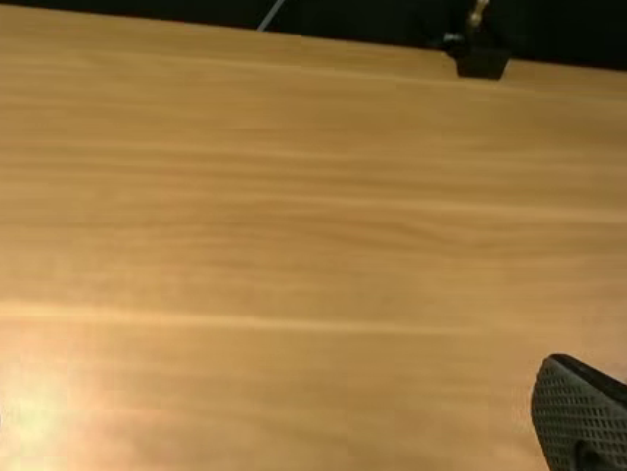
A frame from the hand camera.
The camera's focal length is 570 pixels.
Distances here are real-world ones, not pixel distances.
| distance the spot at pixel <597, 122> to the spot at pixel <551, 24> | 210 mm |
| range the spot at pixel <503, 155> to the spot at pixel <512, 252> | 116 mm |
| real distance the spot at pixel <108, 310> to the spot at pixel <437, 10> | 495 mm |
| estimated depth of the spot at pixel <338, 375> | 327 mm |
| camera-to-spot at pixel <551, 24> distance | 717 mm |
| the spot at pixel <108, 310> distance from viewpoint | 322 mm |
